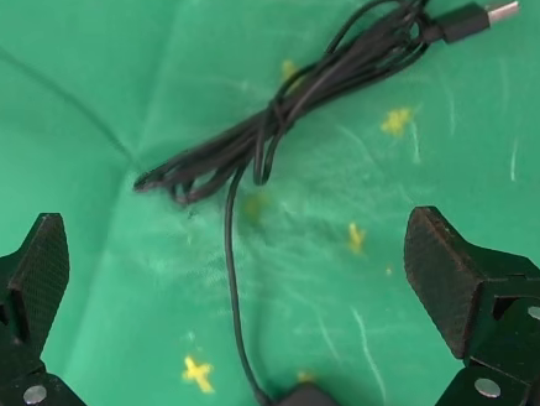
From where this photo was taken, how far away is the spot at pixel column 46, row 256? (in cm) -> Around 12.4 cm
Straight-line distance, the spot at pixel column 3, row 338 to the spot at pixel column 429, row 245? (in cm) -> Around 10.3 cm
Measure how far the spot at pixel column 173, row 60 and the spot at pixel column 52, row 263 are from each other. (in cm) -> Around 12.0 cm
Does the spot at pixel column 358, row 319 fall at a range of less than 67 cm from the camera? Write 1 for yes and 0 for no. -> 1
The spot at pixel column 52, row 263 or the spot at pixel column 173, row 60: which one is farther away from the camera? -> The spot at pixel column 173, row 60
